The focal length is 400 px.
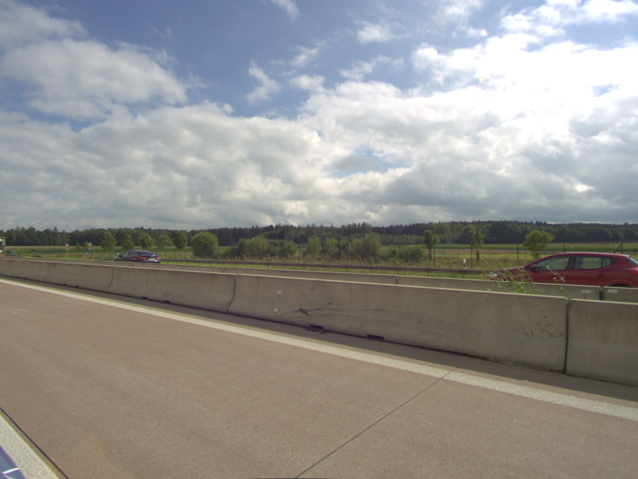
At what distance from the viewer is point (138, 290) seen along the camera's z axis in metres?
10.8

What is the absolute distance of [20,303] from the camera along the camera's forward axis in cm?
1022

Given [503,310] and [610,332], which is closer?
[610,332]

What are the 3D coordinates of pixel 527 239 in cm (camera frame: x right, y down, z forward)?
(3277, 2, 6493)

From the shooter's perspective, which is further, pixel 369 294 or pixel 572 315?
pixel 369 294

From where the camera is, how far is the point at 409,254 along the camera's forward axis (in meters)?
75.3

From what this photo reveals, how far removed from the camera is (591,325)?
465 centimetres

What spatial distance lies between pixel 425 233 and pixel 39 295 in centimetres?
6917

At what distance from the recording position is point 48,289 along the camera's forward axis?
43.4 feet

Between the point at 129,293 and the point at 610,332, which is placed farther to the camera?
the point at 129,293

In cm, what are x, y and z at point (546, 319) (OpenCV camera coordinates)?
(268, 91, 488)

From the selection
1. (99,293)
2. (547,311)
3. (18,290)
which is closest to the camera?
(547,311)

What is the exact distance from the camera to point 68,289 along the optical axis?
13.6m

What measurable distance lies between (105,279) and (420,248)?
6917cm

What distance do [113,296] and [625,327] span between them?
11.6m

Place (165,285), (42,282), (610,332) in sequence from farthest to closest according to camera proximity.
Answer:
(42,282)
(165,285)
(610,332)

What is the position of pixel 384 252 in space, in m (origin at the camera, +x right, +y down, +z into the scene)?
(13.16, 2.59, 80.83)

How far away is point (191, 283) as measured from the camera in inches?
370

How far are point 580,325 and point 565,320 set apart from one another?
0.46 ft

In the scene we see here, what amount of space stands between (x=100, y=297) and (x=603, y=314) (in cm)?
1165

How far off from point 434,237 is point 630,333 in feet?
236

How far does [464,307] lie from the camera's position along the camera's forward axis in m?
5.49

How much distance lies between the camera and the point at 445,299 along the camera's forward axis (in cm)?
562
